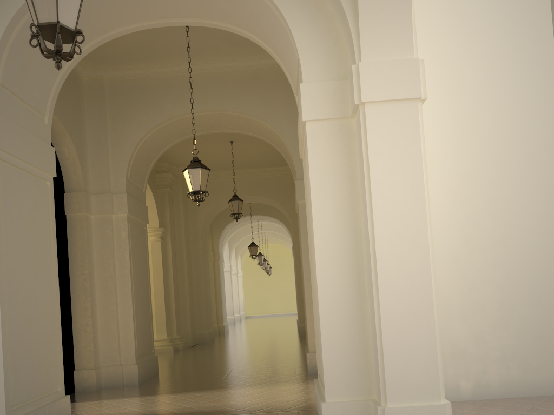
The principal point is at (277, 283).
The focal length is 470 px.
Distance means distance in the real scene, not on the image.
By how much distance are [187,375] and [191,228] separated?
9.04m

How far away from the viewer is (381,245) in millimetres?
4881

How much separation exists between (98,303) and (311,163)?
6.30 metres

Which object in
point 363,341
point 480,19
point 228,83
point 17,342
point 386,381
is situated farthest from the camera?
point 228,83

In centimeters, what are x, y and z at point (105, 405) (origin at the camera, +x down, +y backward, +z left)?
(206, -794, 288)

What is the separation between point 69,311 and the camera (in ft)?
30.9

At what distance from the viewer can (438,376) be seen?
483 centimetres

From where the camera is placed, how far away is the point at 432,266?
4896 mm

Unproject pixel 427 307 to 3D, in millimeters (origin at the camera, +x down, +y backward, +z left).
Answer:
(248, -4850, -1537)

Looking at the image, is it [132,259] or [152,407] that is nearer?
[152,407]

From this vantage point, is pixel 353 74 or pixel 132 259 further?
pixel 132 259

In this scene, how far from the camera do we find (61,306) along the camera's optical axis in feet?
29.9

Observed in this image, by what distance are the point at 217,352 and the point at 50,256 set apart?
28.8 feet

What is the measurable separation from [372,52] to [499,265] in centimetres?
346

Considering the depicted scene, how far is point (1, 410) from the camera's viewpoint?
17.5 ft

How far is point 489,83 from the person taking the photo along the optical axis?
264 inches

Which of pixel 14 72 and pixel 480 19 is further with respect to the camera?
pixel 480 19

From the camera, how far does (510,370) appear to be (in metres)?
6.58

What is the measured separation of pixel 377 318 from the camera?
4897 mm

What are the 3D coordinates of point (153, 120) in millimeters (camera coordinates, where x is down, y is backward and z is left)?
(-3428, -9966, 2589)

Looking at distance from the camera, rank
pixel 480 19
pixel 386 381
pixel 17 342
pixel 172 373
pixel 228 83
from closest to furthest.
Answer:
pixel 386 381 < pixel 17 342 < pixel 480 19 < pixel 228 83 < pixel 172 373

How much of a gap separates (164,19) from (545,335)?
6.95 meters

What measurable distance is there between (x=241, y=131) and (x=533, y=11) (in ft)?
20.6
